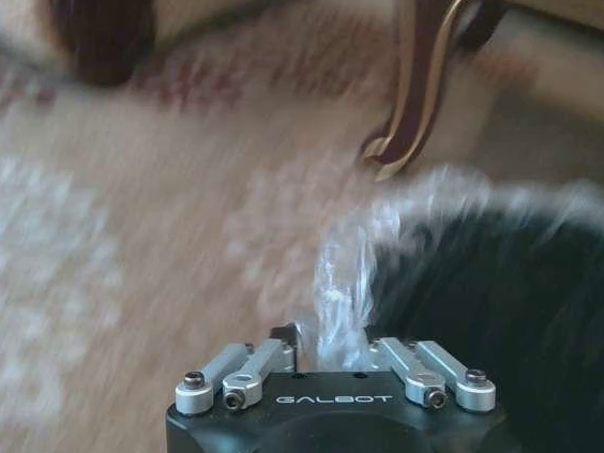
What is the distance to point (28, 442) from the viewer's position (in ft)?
1.16

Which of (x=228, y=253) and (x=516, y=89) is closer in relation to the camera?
(x=228, y=253)

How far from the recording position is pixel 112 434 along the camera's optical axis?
0.37 meters

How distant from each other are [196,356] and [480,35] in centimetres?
115.9

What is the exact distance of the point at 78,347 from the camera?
421 millimetres

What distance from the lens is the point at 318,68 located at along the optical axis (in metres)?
0.96

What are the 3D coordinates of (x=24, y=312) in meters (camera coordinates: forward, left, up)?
(0.438, 0.294, -0.091)

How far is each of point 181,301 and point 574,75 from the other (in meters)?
1.28

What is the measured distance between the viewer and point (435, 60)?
0.58 meters

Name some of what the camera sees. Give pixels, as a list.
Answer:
- clear liner [346,288]

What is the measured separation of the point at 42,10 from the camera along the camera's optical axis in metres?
0.61

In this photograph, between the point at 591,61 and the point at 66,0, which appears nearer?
the point at 66,0

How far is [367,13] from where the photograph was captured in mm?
1272

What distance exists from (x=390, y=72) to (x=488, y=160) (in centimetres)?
34.9

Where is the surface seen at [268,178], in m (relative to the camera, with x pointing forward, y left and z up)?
(0.661, 0.053, 0.075)

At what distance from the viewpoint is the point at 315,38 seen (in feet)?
3.53

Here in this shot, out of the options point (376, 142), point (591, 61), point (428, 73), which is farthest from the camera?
point (591, 61)

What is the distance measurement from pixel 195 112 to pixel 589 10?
0.58 m
